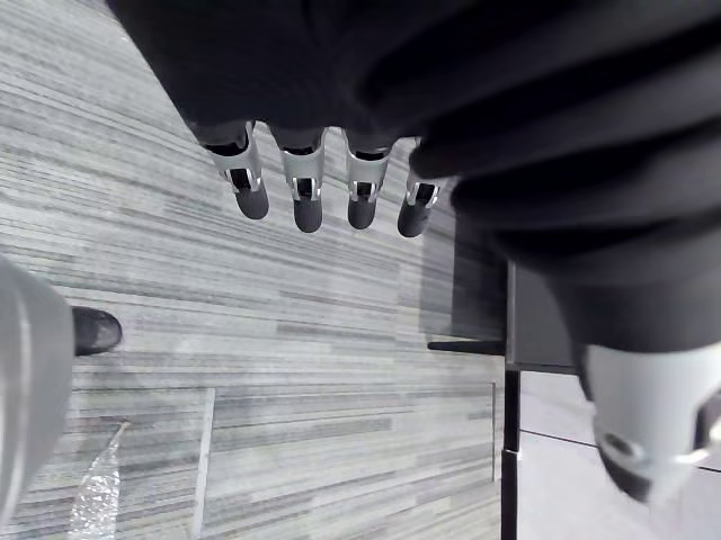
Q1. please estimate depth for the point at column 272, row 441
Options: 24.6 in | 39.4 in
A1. 24.6 in

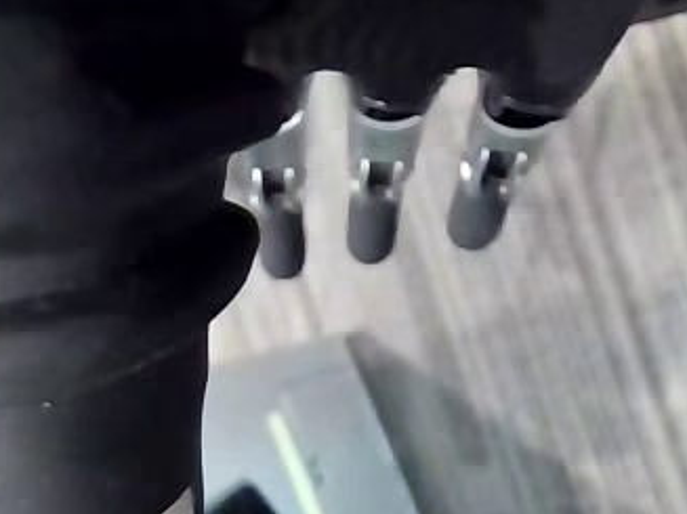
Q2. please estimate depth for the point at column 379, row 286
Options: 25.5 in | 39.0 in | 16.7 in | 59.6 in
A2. 25.5 in

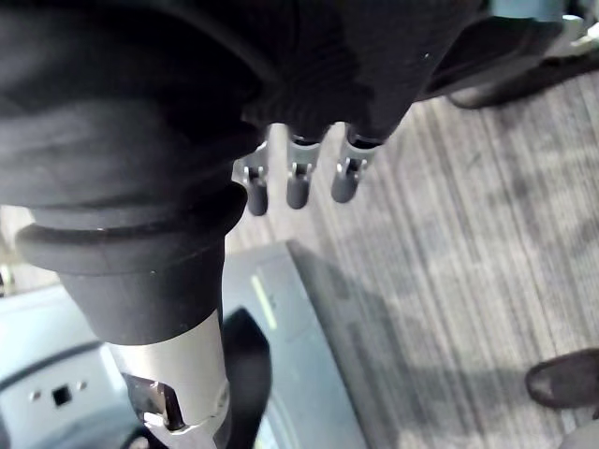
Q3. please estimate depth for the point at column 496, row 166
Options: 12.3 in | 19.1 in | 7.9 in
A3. 19.1 in

